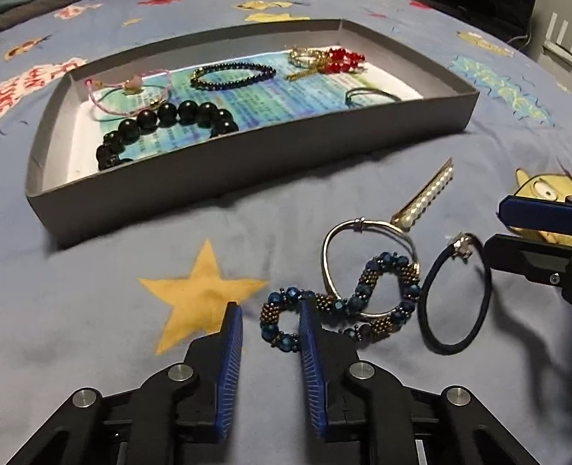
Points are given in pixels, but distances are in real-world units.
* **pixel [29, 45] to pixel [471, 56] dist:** 80.8 centimeters
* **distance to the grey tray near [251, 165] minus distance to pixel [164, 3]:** -38.6 centimeters
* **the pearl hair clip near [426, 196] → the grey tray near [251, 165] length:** 9.2 centimeters
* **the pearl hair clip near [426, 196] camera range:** 15.8 centimeters
